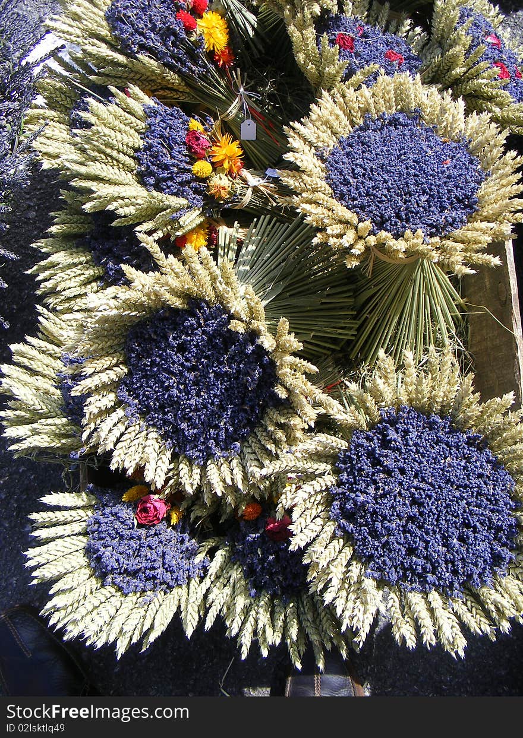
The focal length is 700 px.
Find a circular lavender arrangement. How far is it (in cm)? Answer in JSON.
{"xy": [425, 503], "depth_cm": 54.7}
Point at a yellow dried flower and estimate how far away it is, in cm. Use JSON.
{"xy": [227, 154], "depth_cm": 65.0}
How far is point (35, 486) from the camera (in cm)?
79.6
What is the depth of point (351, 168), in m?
0.566
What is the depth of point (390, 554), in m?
0.543
